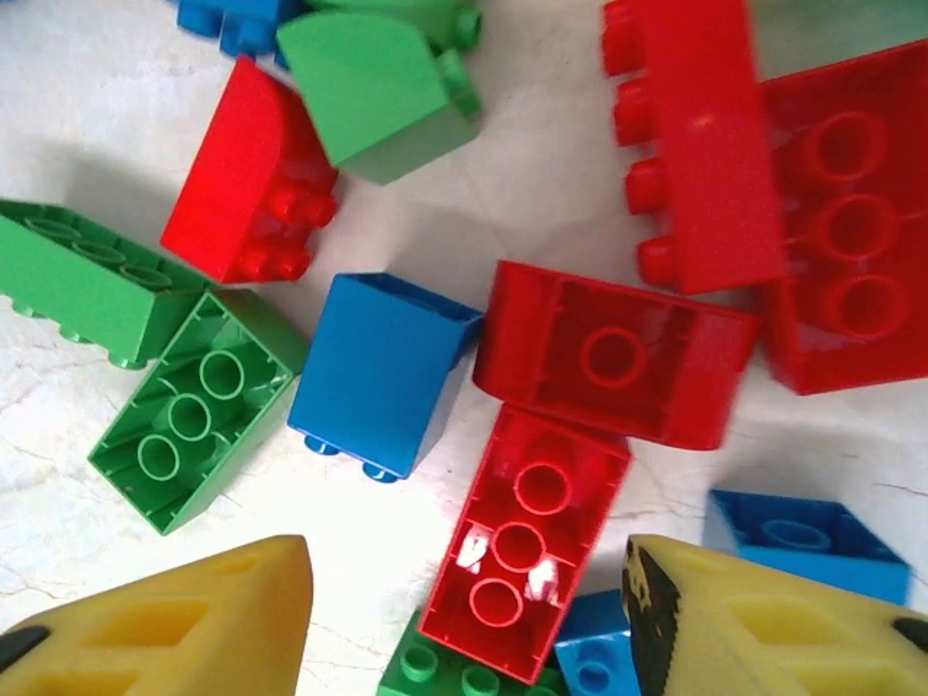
**Question:** Seen from the wrist camera, if the arm fetches the red lego located at x=255, y=196 and brings it back to the gripper's starting point, is the trip out a move to the left?
**Answer:** yes

**Question:** With a gradient filter shading the upper part of the frame, which of the red lego located at x=255, y=196 or the blue lego located at x=382, y=380 receives heavier shading?
**Answer:** the red lego

**Question:** If the red lego located at x=255, y=196 were pushed sideways toward the image's nearest edge, would it go right or left?
**Answer:** left

